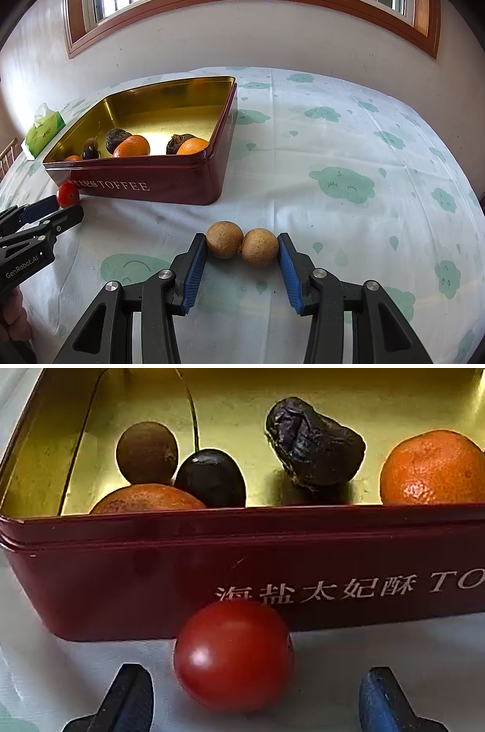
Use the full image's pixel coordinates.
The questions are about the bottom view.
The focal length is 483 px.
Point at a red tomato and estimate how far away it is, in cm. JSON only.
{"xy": [234, 666], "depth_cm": 11.2}
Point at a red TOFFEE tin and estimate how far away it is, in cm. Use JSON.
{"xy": [408, 585], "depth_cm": 13.3}
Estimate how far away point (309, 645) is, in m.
0.14
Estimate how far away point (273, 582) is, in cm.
12.7
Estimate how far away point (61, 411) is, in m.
0.17
